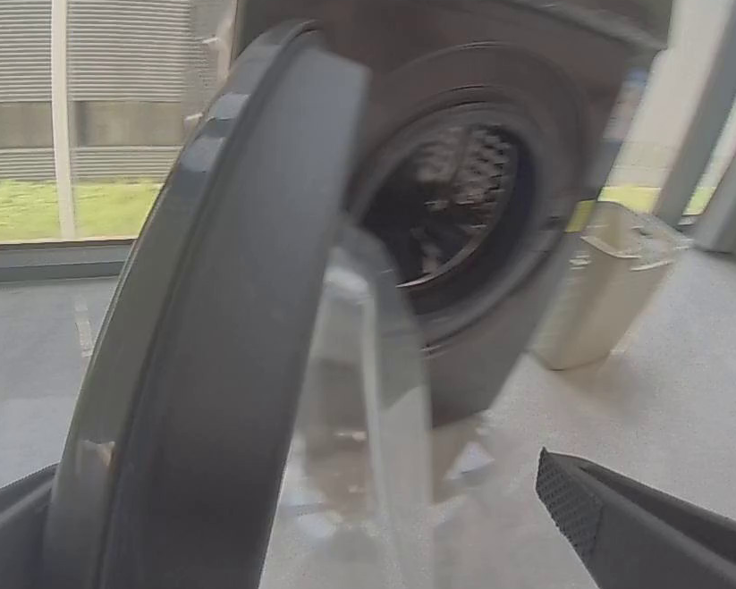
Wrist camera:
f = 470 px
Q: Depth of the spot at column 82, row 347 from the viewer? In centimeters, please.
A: 84.2 cm
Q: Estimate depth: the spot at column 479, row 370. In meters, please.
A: 0.832 m
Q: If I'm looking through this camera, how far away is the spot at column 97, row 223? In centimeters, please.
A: 99.5 cm
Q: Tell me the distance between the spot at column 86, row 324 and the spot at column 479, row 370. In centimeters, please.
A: 79.9 cm
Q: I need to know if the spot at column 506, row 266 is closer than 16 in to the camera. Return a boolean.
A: false
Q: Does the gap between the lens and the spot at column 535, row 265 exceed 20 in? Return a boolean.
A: true
